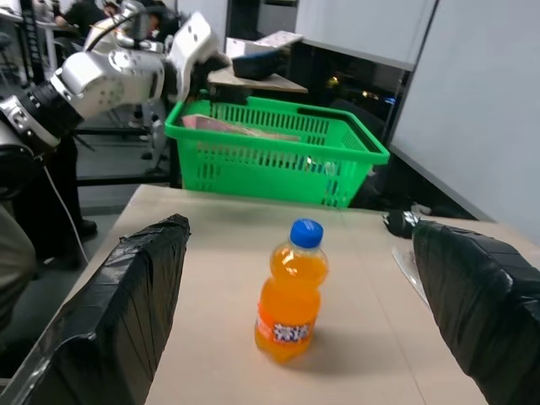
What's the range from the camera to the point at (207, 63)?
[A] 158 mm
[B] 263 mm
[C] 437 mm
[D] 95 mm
[C]
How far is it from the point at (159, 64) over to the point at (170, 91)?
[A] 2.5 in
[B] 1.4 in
[B]
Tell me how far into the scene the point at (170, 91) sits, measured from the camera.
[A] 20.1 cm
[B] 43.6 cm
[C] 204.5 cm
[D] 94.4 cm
[B]
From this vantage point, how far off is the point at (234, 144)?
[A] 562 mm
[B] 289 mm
[A]
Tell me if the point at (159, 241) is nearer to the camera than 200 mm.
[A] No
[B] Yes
[B]
